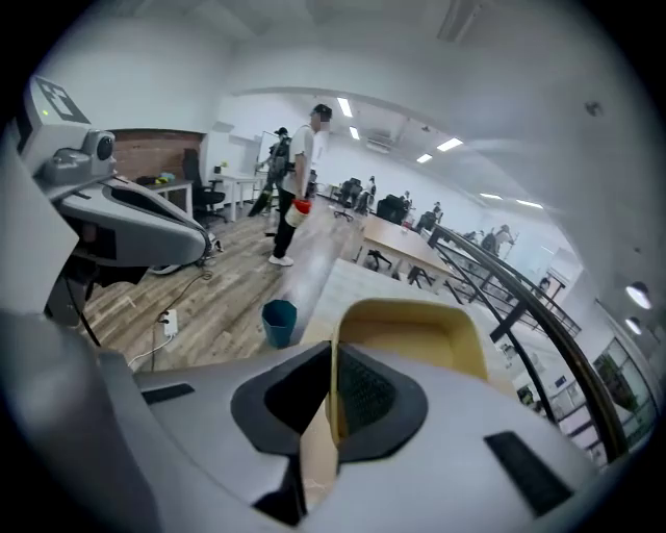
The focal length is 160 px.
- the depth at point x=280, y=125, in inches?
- 120.1in
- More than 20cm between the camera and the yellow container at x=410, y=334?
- No
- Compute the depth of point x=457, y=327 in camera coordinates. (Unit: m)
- 0.148m
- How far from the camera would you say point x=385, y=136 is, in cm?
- 473.1cm
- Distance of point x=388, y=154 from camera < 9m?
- Yes
